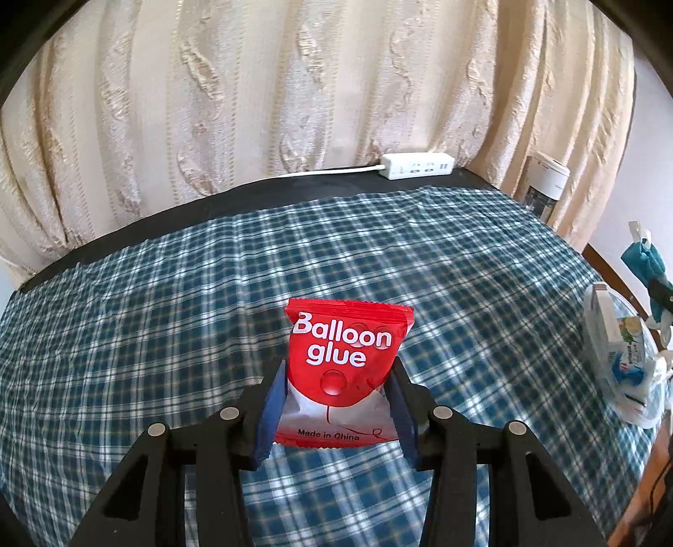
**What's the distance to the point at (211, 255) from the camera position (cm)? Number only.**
27.8

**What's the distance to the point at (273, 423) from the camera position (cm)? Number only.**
8.9

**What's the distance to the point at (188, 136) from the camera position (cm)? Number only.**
28.6

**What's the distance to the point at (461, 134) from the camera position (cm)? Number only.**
45.1

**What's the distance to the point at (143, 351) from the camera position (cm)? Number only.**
19.0

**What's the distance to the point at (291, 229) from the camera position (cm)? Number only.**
31.9

